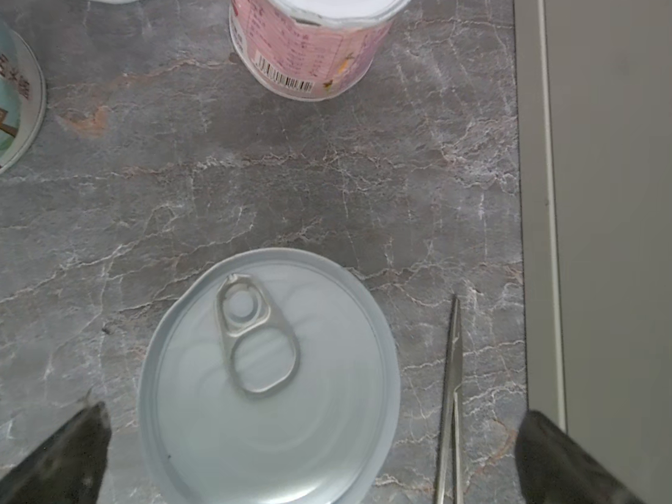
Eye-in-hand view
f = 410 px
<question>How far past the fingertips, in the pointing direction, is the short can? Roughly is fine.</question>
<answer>18 millimetres</answer>
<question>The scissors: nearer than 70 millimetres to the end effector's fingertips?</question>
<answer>No</answer>
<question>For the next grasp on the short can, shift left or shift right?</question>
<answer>Left</answer>
